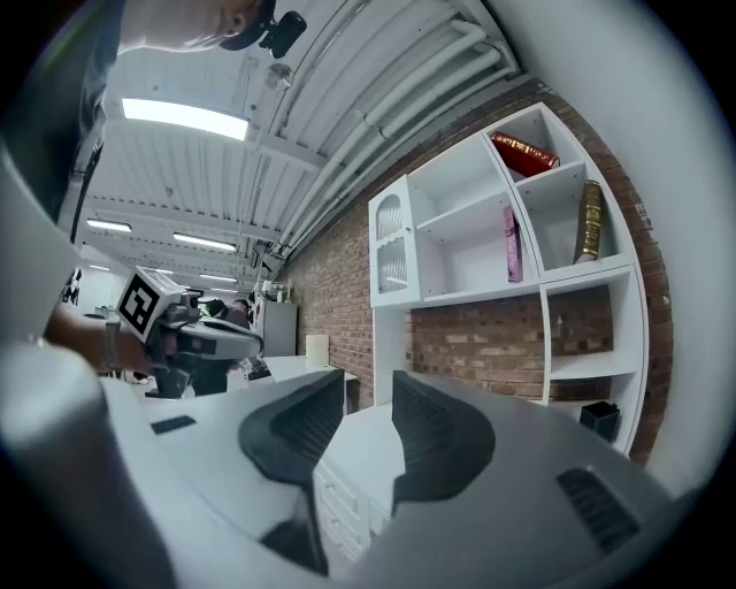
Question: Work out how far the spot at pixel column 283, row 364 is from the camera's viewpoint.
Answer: 1.68 m.

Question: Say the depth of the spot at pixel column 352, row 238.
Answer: Looks like 1.71 m.

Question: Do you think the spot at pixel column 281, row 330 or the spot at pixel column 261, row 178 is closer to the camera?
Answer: The spot at pixel column 261, row 178 sits closer.

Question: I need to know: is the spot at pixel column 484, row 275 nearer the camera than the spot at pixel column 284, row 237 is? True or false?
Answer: true

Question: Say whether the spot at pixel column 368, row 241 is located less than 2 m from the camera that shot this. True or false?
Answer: true

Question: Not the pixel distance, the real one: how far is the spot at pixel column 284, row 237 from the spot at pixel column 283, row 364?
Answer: About 1.89 m apart.

